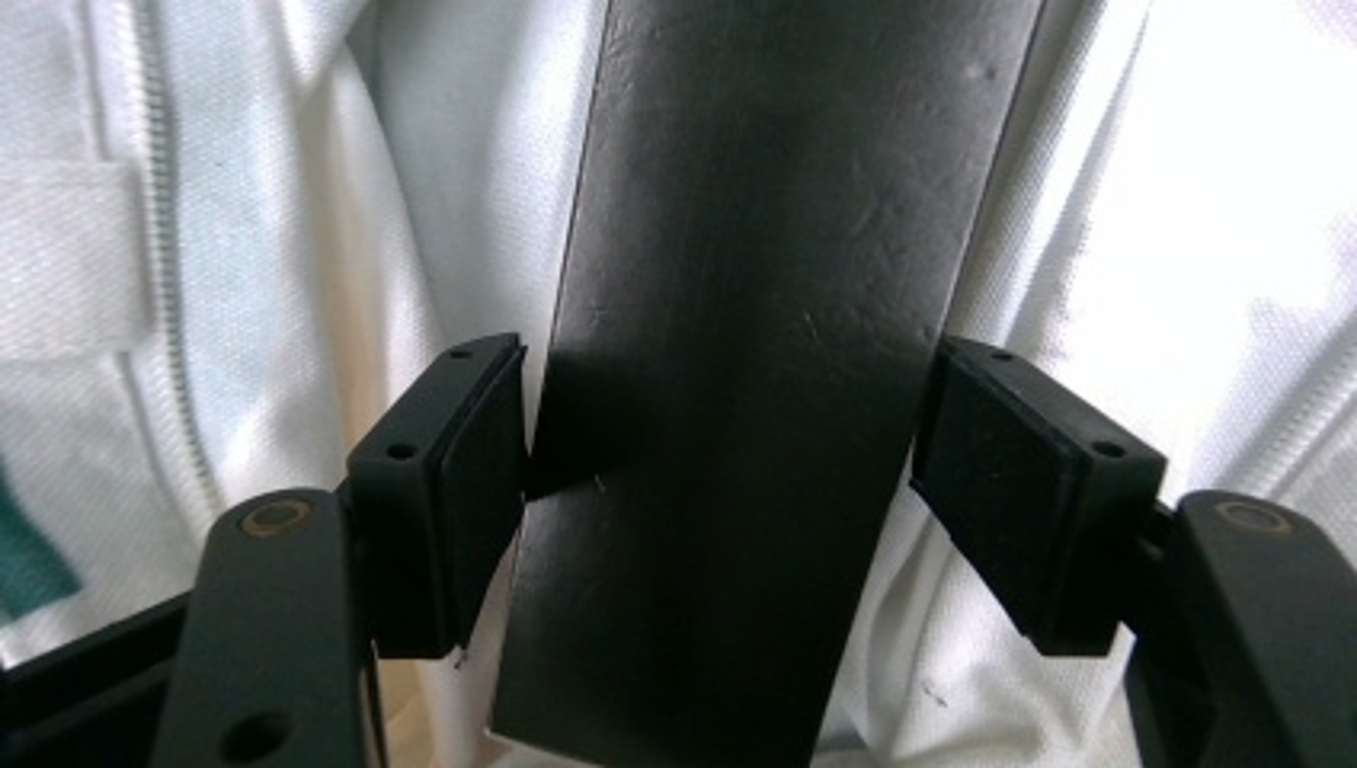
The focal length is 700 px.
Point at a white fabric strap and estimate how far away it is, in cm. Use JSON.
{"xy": [72, 273], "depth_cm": 8.5}
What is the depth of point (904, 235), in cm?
8.2
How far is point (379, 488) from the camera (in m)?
0.067
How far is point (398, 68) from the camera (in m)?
0.142
